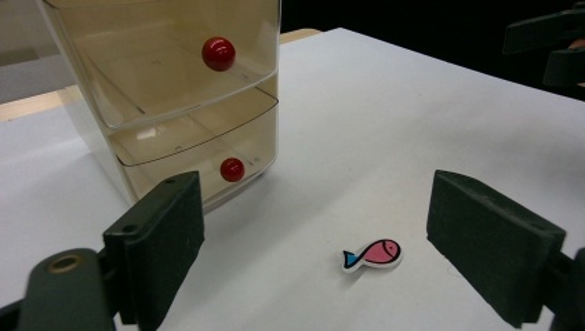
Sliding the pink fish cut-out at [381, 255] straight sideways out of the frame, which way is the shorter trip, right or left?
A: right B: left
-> A
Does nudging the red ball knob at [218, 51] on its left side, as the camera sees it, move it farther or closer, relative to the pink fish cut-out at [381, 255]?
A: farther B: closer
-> B
